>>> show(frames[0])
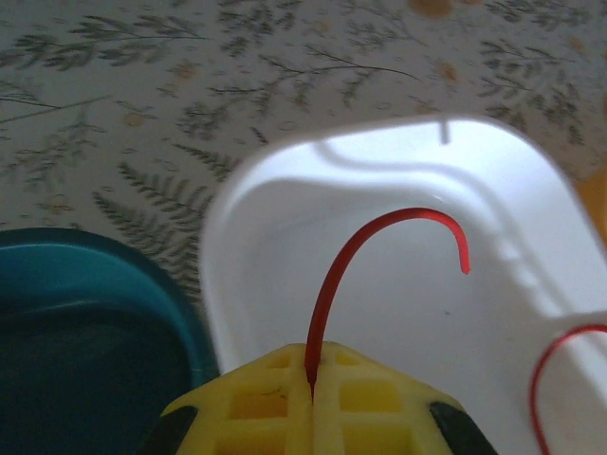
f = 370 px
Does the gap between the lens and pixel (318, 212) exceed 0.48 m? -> No.
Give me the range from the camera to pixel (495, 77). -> Close to 0.269 m.
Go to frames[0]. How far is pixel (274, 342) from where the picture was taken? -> Roughly 0.172 m.
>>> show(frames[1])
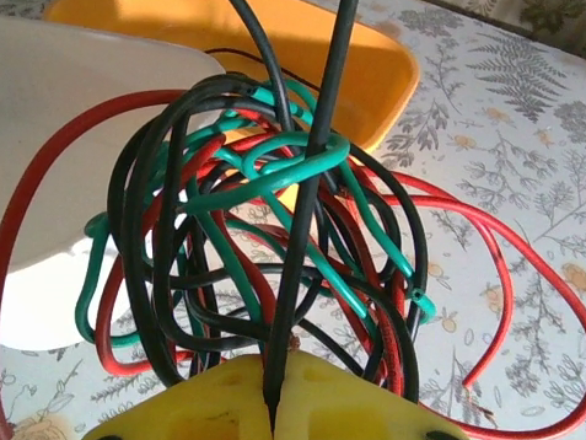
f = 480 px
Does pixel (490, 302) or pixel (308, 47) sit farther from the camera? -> That's pixel (308, 47).
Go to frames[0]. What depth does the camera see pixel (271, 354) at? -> Its depth is about 0.084 m.
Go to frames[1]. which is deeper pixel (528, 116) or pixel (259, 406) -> pixel (528, 116)
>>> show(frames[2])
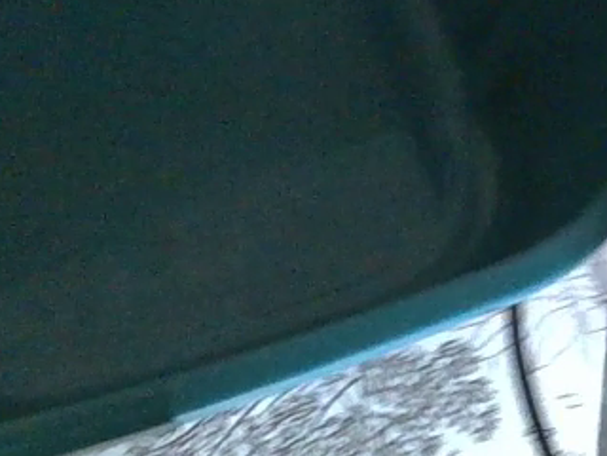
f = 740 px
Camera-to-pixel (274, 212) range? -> Roughly 0.168 m from the viewpoint.
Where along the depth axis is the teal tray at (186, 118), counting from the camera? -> Approximately 0.175 m.
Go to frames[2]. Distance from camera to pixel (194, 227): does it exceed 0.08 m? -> Yes.
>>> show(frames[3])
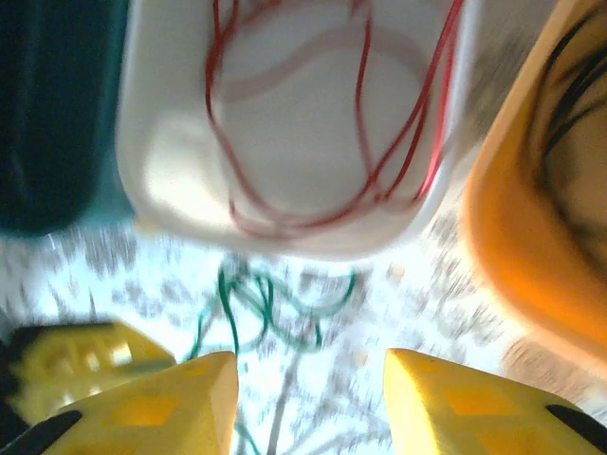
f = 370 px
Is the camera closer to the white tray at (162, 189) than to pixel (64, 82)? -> Yes.
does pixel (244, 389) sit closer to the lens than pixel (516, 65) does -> No.
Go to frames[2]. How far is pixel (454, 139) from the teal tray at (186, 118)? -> Somewhere around 0.062 m.
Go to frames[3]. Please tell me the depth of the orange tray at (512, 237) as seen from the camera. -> Around 0.190 m.
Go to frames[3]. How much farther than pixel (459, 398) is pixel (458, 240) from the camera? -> Approximately 0.131 m.
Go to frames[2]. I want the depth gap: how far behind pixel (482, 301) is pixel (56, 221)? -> 0.064 m, approximately.
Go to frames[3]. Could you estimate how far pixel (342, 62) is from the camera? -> 0.217 m, roughly.
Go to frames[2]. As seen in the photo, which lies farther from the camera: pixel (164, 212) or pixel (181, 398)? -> I think pixel (164, 212).
